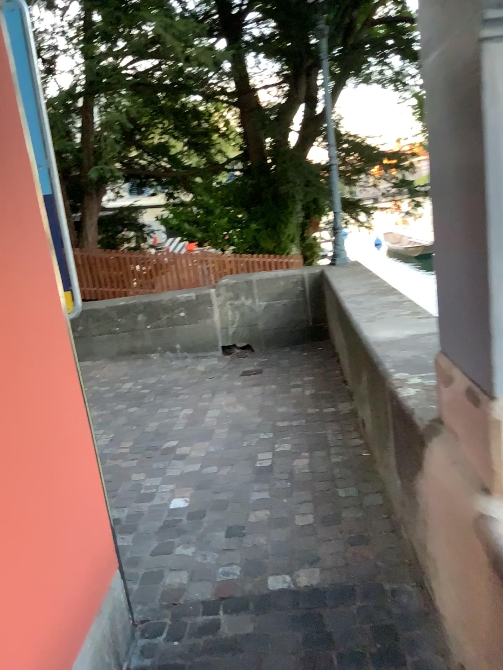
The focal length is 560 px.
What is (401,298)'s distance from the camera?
3.67 meters

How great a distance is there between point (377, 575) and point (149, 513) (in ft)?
3.83

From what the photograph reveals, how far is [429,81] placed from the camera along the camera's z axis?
1.47 meters

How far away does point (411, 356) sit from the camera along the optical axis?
92.5 inches

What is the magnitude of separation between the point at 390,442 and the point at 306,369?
252cm

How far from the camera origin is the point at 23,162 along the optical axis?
4.71 ft

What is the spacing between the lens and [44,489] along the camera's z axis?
4.45 ft

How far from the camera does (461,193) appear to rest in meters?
1.25

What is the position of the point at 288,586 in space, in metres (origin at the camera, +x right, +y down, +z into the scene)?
(0.14, 0.95, 2.06)

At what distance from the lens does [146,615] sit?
6.47 ft

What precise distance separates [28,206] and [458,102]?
1.06 metres

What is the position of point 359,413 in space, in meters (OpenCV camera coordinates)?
(0.69, 0.55, 3.54)

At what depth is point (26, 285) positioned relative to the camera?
1398 millimetres

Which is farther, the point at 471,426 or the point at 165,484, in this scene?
the point at 165,484

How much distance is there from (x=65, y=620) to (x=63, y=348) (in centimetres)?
71

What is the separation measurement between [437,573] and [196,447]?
197 cm

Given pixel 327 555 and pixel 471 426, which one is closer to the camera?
pixel 471 426

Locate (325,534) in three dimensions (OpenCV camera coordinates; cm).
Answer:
(32, 87, 236)

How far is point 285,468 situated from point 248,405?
46.9 inches

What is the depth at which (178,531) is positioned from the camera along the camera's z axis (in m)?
2.51

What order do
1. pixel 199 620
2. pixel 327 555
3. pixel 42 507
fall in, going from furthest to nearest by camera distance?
pixel 327 555, pixel 199 620, pixel 42 507

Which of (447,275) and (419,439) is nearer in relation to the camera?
(447,275)

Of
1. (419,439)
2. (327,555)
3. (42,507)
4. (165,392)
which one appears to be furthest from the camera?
(165,392)
